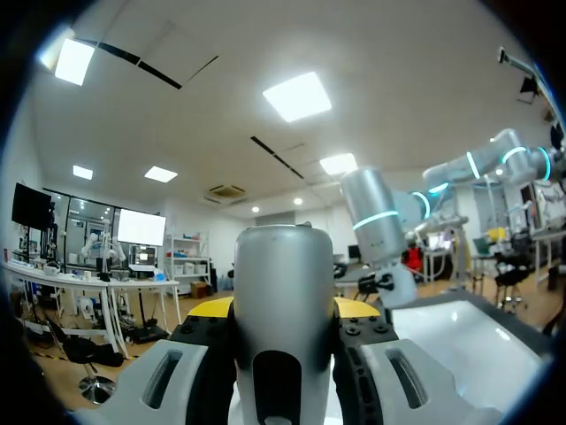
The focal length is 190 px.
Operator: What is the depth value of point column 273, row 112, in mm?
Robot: Close to 2008 millimeters.
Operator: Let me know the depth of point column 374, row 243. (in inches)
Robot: Estimated at 12.3 inches.
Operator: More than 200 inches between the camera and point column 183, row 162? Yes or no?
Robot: no
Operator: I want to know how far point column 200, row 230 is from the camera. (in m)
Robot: It's about 4.827 meters away.
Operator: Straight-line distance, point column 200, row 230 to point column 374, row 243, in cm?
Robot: Roughly 521.0 centimeters.
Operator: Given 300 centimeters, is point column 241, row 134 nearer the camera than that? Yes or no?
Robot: yes
